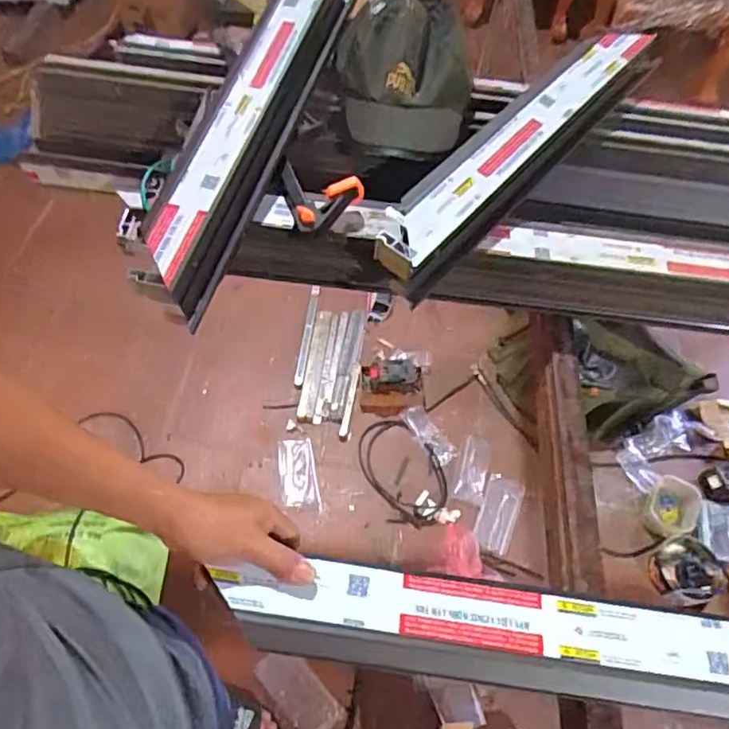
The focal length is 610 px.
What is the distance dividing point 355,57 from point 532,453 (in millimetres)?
1040

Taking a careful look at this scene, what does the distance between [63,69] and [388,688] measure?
1209mm

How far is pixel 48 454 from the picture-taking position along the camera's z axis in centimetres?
46.5

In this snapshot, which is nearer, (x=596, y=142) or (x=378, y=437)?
(x=596, y=142)

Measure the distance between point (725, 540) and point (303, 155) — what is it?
1361mm

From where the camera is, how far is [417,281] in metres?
0.66

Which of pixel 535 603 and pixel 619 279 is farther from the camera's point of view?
pixel 619 279

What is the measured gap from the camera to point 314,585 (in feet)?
1.70

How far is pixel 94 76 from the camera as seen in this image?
2.646ft

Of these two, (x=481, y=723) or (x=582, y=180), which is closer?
(x=582, y=180)

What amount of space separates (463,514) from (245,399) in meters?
0.62

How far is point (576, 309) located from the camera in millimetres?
749

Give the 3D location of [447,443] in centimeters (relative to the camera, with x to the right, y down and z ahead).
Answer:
(21.3, 20.3, 156.7)

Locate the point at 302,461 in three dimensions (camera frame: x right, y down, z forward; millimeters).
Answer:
(-154, 239, 1514)

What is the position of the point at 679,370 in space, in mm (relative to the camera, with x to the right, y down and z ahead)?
(831, 16, 1618)

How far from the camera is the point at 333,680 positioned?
49.05 inches

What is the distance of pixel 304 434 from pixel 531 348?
0.66 m

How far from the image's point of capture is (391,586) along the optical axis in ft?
1.73

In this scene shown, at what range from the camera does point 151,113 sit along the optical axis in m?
0.78

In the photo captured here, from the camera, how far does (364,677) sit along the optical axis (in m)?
1.24

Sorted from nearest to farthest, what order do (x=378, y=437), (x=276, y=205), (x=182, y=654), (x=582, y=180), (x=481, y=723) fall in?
(x=182, y=654)
(x=276, y=205)
(x=582, y=180)
(x=481, y=723)
(x=378, y=437)

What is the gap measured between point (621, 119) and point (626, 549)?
106.2cm

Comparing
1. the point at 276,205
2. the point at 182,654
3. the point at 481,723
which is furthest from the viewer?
the point at 481,723
